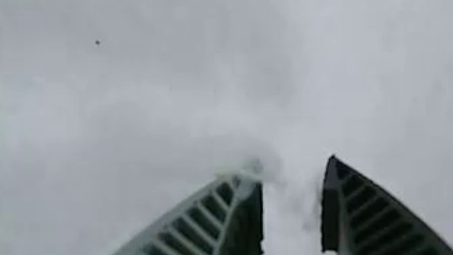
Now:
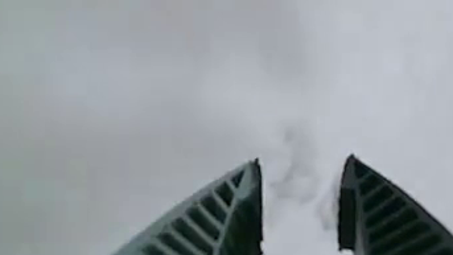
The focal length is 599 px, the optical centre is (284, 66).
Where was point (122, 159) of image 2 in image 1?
[19, 44]
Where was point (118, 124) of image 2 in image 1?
[9, 5]
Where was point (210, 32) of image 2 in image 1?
out of view
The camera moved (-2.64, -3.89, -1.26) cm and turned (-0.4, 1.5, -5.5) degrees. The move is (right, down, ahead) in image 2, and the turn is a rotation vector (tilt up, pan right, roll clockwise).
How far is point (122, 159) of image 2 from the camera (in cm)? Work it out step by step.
Same point in image 1: (19, 44)
Lens distortion: small
Corrected for the turn = (19, 44) rotated by (0.4, -1.5, 5.5) degrees = (4, 13)
Disparity in y = 13 - 159 = -146 px
Pixels from centre = 13 - 66 = -53 px
Depth = (focal length · move down - pixels from centre · move ahead) / disparity = (599 · (-3.89) - (-53) · (-1.26)) / (-146) = (-2330.11 - 66.78) / (-146) = -2396.89 / (-146) = 16.4 cm
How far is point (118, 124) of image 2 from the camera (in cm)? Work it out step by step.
Same point in image 1: (9, 5)
Lens distortion: small
Corrected for the turn = (9, 5) rotated by (0.4, -1.5, 5.5) degrees = (-3, -27)
Disparity in y = -27 - 124 = -151 px
Pixels from centre = -27 - 66 = -93 px
Depth = (focal length · move down - pixels from centre · move ahead) / disparity = (599 · (-3.89) - (-93) · (-1.26)) / (-151) = (-2330.11 - 117.18) / (-151) = -2447.29 / (-151) = 16.2 cm
